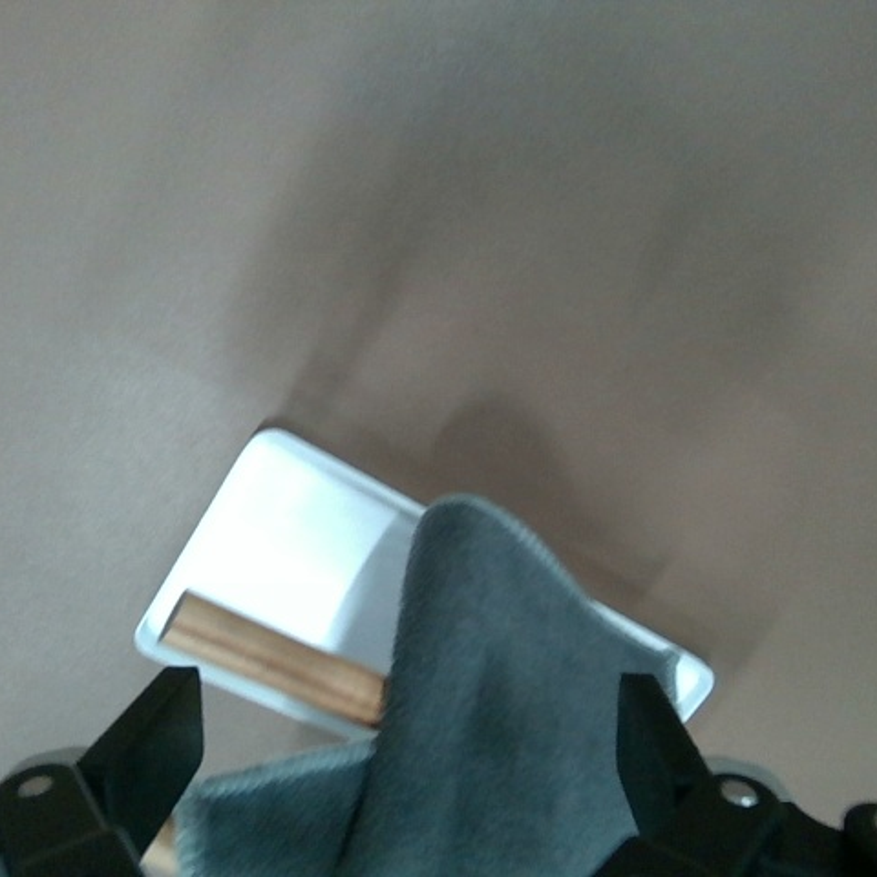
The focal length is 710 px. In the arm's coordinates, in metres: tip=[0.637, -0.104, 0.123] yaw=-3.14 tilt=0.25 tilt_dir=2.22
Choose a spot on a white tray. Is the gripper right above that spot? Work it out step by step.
White tray: at (296, 532)
Spot straight below the gripper: (397, 624)
Offset right in the image: about -0.033 m
Offset up in the image: about -0.003 m
Image right, in the arm's axes = (cos(yaw), sin(yaw)) = (cos(-3.14), sin(-3.14)) = (-1.000, -0.002)
Image up, in the arm's axes = (-sin(yaw), cos(yaw)) = (0.002, -1.000)
Move = offset right * image right + offset up * image up = -0.033 * (-1.000, -0.002) + (-0.003) * (0.002, -1.000) = (0.033, 0.003) m
Goal = tip + move = (0.637, -0.104) + (0.033, 0.003) = (0.670, -0.101) m
Length of the move = sqrt(0.033^2 + 0.003^2) = 0.033 m
Lined up (within 0.02 m)? 0.033 >= 0.02, so no
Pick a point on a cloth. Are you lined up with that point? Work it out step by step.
Cloth: at (475, 695)
Spot straight below the gripper: (397, 624)
Offset right in the image: about 0.020 m
Offset up in the image: about -0.016 m
Image right, in the arm's axes = (cos(yaw), sin(yaw)) = (cos(-3.14), sin(-3.14)) = (-1.000, -0.002)
Image up, in the arm's axes = (-sin(yaw), cos(yaw)) = (0.002, -1.000)
Move = offset right * image right + offset up * image up = 0.020 * (-1.000, -0.002) + (-0.016) * (0.002, -1.000) = (-0.020, 0.016) m
Goal = tip + move = (0.637, -0.104) + (-0.020, 0.016) = (0.617, -0.088) m
Length of the move = sqrt((-0.020)^2 + 0.016^2) = 0.026 m
Lined up (within 0.02 m)? 0.026 >= 0.02, so no
